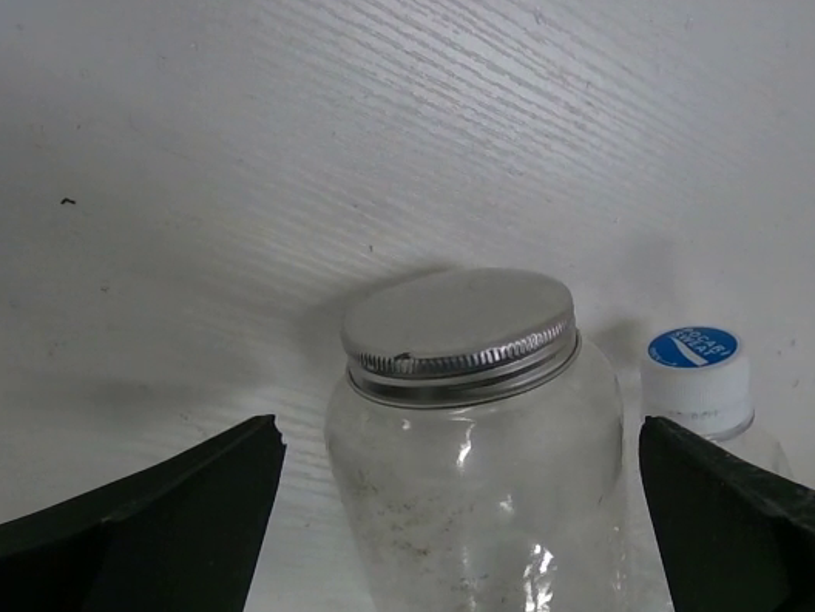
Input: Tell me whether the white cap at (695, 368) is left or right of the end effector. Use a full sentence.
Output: To center on the white cap at (695, 368), the arm must translate right.
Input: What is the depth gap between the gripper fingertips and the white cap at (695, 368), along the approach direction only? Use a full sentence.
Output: Along where the gripper points, the separation between its tips and the white cap at (695, 368) is 2.0 cm.
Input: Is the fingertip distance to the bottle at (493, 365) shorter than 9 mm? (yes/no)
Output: No
